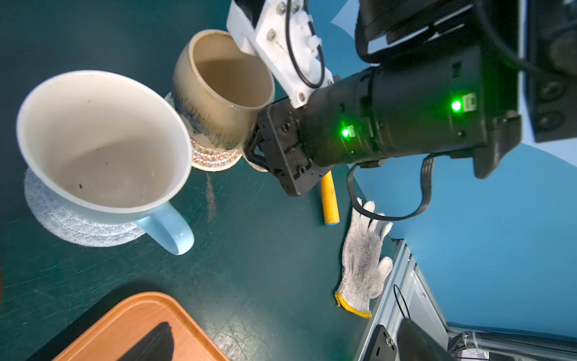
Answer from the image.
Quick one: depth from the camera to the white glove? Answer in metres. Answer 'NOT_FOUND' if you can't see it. Roughly 0.411 m from the viewpoint.
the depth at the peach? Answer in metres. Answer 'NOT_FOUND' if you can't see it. NOT_FOUND
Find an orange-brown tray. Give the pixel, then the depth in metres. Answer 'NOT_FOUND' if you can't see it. (125, 326), 0.186 m
